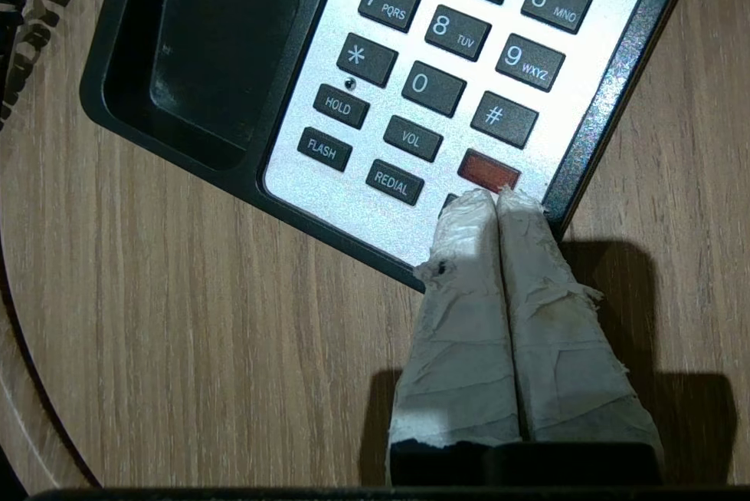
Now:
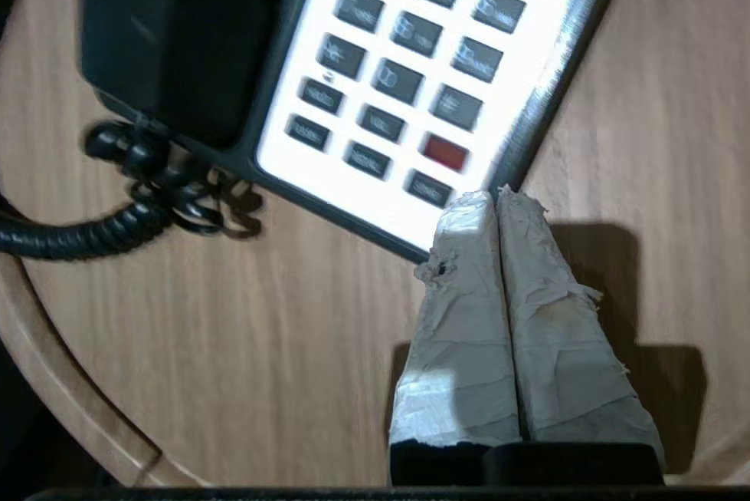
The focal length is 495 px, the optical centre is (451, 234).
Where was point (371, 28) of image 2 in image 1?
[404, 26]
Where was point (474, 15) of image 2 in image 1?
[529, 11]
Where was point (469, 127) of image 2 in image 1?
[521, 143]
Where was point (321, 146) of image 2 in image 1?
[339, 164]
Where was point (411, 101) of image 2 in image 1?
[450, 112]
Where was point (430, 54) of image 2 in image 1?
[474, 56]
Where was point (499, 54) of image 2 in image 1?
[559, 56]
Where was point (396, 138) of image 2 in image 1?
[431, 156]
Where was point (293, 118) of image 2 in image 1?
[307, 132]
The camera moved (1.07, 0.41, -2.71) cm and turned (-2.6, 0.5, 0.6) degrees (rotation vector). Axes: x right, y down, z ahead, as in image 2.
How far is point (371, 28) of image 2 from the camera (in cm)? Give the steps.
Same point in image 1: (404, 26)
Lens distortion: small
Without the rotation = (404, 26) rotated by (2.6, -0.5, -0.6) degrees = (396, -1)
Parallax in y = -1 - 28 = -29 px
Pixels from centre = -1 - 234 = -235 px
Depth = (focal length × move down - pixels from centre × move ahead) / parallax = (495 × 0.41 - (-235) × (-2.71)) / (-29) = (202.95 - 636.85) / (-29) = -433.9 / (-29) = 15.0 cm
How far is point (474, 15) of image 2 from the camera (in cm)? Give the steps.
Same point in image 1: (529, 11)
Lens distortion: small
Without the rotation = (529, 11) rotated by (2.6, -0.5, -0.6) degrees = (524, -17)
Parallax in x = 524 - 474 = 50 px
Pixels from centre = 524 - 451 = 73 px
Depth = (focal length × move right - pixels from centre × move ahead) / parallax = (495 × 1.07 - 73 × (-2.71)) / 50 = (529.65 - (-197.83)) / 50 = 727.48 / 50 = 14.5 cm
